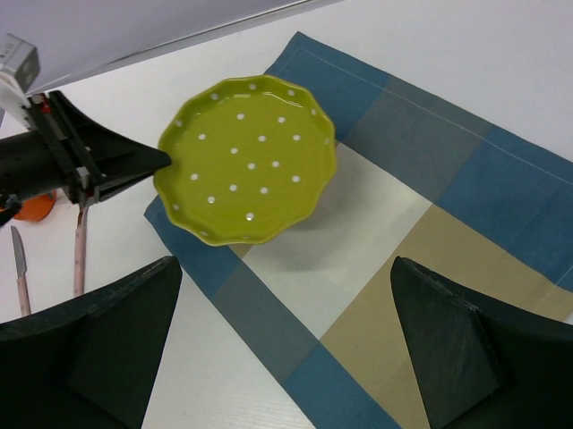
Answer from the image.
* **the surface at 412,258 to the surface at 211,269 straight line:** 24.8 centimeters.
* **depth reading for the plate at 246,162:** 37.7 centimeters.
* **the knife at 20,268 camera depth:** 61.0 centimeters.
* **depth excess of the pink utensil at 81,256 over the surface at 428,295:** 45.2 centimeters.
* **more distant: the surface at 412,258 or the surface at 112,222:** The surface at 112,222.
